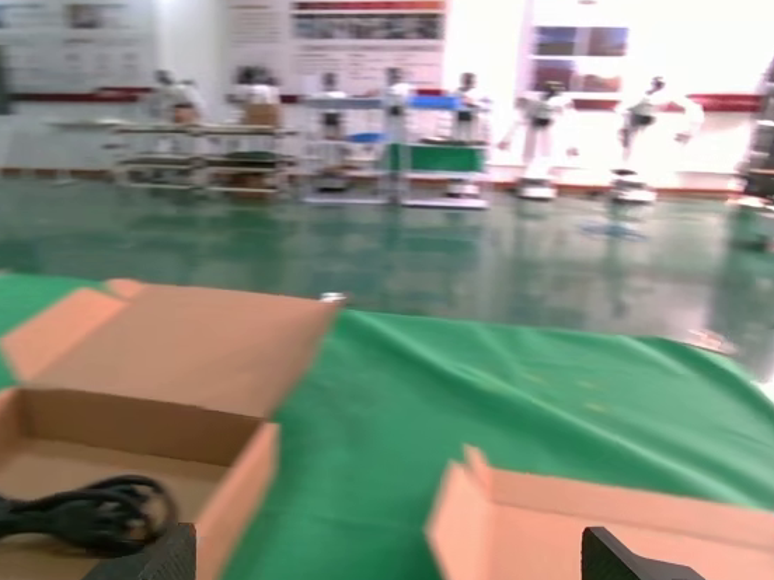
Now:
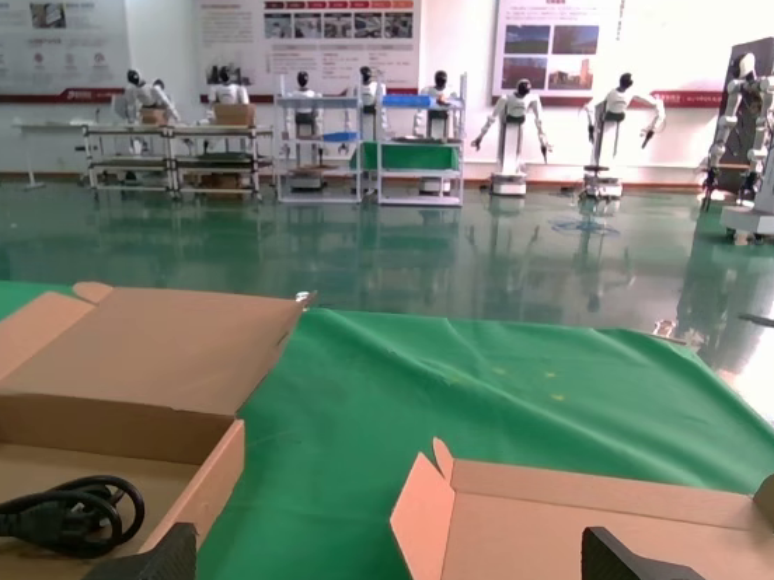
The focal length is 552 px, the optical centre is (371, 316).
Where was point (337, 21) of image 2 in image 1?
[364, 22]
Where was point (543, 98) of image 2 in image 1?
[571, 101]
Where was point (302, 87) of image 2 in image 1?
[328, 88]
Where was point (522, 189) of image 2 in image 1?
[549, 193]
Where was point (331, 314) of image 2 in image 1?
[359, 316]
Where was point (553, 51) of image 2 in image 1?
[582, 52]
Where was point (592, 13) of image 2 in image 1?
[623, 14]
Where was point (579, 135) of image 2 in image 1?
[608, 138]
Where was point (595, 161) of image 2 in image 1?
[623, 165]
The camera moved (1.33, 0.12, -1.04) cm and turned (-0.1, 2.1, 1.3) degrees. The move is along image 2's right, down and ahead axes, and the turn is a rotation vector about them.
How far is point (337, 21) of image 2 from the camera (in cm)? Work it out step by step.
Same point in image 1: (364, 22)
Lens distortion: small
With the camera's turn undone = (364, 22) rotated by (0.1, -2.1, -1.3) degrees = (337, 21)
Shift in x = 337 - 337 = 0 px, too small to triangulate
Depth by eye ≈ 498.8 cm
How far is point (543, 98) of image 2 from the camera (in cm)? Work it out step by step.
Same point in image 1: (571, 101)
Lens distortion: small
With the camera's turn undone = (571, 101) rotated by (0.1, -2.1, -1.3) degrees = (544, 98)
Shift in x = 544 - 543 = 1 px, too small to triangulate
Depth by eye ≈ 507.7 cm
